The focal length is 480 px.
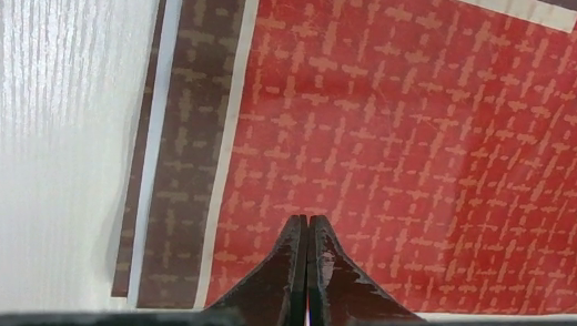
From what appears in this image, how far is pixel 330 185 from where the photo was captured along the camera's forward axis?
212 millimetres

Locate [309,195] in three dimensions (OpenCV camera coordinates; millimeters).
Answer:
(9, 15, 213)

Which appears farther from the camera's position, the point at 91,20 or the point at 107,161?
the point at 107,161

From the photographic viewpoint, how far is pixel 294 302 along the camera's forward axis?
8.3 centimetres

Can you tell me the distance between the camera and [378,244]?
0.771 ft

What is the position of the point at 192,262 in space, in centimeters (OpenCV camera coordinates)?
(-4.2, 4.4, 21.6)

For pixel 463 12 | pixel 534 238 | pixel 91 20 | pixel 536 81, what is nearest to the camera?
pixel 91 20

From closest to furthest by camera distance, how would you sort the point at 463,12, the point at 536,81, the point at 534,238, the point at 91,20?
the point at 91,20 → the point at 463,12 → the point at 536,81 → the point at 534,238

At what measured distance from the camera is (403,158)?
214 millimetres

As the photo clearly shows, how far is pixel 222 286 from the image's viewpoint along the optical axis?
0.226 m

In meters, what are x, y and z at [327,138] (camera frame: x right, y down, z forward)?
(0.017, -0.010, 0.201)

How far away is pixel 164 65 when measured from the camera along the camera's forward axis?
17.4 centimetres

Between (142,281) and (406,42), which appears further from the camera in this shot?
(142,281)

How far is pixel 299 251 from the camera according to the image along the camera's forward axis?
10.8 cm

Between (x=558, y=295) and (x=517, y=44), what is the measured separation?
0.572 ft

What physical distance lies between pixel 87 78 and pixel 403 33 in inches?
4.68

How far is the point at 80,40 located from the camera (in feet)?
0.542

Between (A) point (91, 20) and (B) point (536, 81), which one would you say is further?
(B) point (536, 81)

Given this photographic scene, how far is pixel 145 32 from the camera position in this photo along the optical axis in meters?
0.168

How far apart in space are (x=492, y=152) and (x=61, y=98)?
18.5cm

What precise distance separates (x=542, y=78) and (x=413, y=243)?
9.9 centimetres

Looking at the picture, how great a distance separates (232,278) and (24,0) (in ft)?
0.455

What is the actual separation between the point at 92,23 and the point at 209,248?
0.103m
